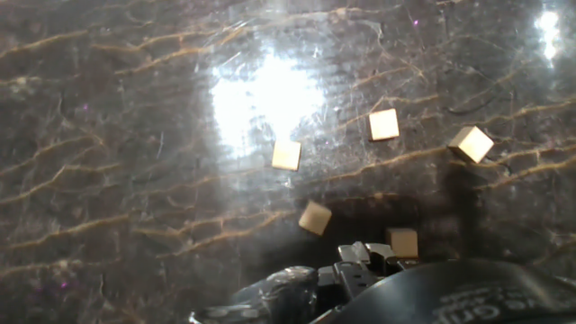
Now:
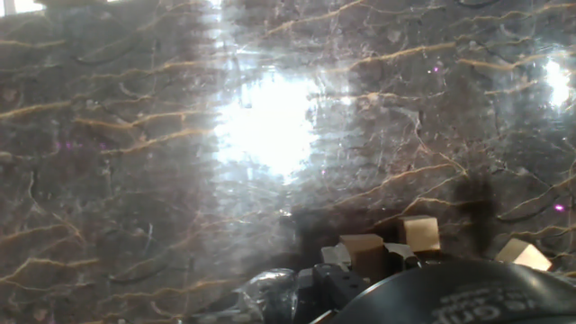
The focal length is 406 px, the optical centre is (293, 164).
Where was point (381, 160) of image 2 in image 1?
[350, 67]
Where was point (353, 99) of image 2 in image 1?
[324, 15]
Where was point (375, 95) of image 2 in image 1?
[343, 10]
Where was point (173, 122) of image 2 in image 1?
[173, 43]
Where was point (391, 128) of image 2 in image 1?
[357, 38]
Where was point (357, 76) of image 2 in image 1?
out of view
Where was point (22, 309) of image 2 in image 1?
[62, 208]
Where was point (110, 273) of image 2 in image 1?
[131, 174]
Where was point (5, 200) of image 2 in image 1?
[39, 117]
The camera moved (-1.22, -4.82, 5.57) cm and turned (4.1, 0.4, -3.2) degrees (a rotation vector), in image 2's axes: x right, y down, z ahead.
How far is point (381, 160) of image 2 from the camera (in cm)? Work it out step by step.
Same point in image 1: (350, 67)
Lens distortion: small
Without the rotation = (350, 67) rotated by (-4.1, -0.4, 3.2) degrees = (351, 100)
Disparity in y = 100 - 160 = -60 px
Pixels from centre = 100 - 164 = -64 px
Depth = (focal length · move down - pixels from centre · move ahead) / disparity = (406 · (-4.82) - (-64) · 5.57) / (-60) = (-1956.92 - (-356.48)) / (-60) = -1600.44 / (-60) = 26.7 cm
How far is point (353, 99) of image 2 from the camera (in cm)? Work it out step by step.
Same point in image 1: (324, 15)
Lens distortion: small
Without the rotation = (324, 15) rotated by (-4.1, -0.4, 3.2) degrees = (328, 49)
Disparity in y = 49 - 99 = -50 px
Pixels from centre = 49 - 164 = -115 px
Depth = (focal length · move down - pixels from centre · move ahead) / disparity = (406 · (-4.82) - (-115) · 5.57) / (-50) = (-1956.92 - (-640.55)) / (-50) = -1316.37 / (-50) = 26.3 cm
